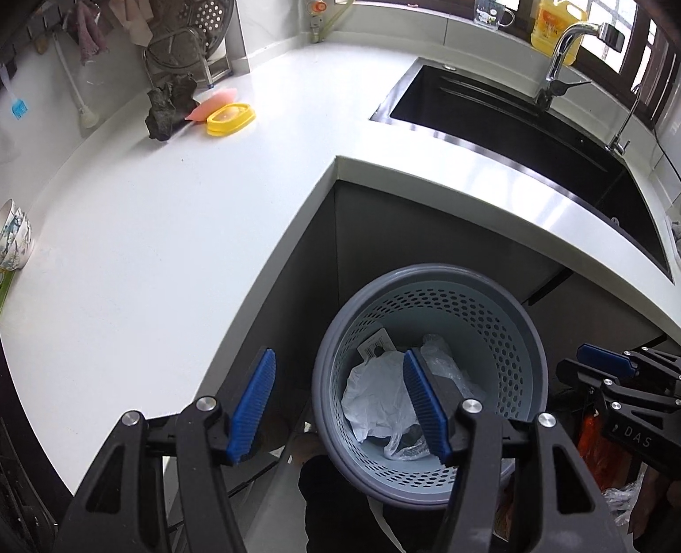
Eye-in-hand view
[INFO] the yellow lidded box at x=230, y=118 depth estimate: 12.5 inches.
[INFO] the black sink at x=494, y=119 distance from viewpoint: 20.9 inches.
[INFO] how much farther the dark rag at x=167, y=111 is than the white L-shaped counter at x=162, y=217: 2.4 inches.
[INFO] camera-to-grey perforated trash basket at x=511, y=341 distance: 11.4 inches.
[INFO] the spot at x=425, y=103 depth estimate: 22.9 inches.
[INFO] nearest to cam (the spot at x=129, y=319|the spot at x=397, y=167): The spot at x=129, y=319.
[INFO] camera-to-spot at x=346, y=78 distance: 16.3 inches.
[INFO] sensor-to-spot at x=530, y=247 distance: 10.7 inches.
